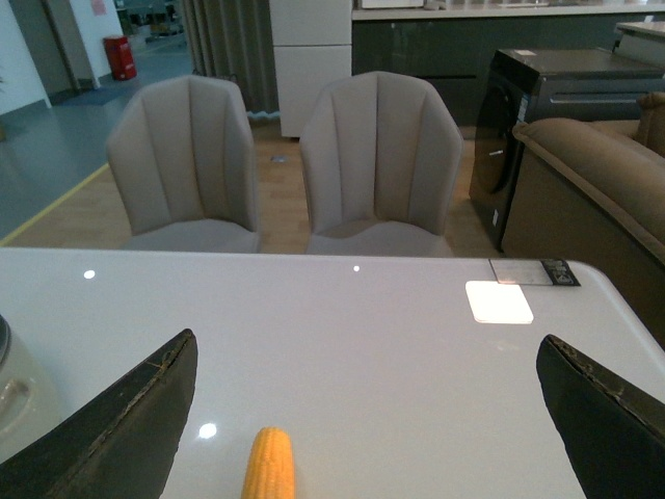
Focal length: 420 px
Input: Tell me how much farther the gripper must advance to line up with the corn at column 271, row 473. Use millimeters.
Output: 147 mm.
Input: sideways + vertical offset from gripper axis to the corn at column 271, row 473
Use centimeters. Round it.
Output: 6 cm to the left, then 29 cm down.
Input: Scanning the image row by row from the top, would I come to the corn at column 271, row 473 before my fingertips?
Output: No.
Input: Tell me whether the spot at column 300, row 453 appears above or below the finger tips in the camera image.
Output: Below.
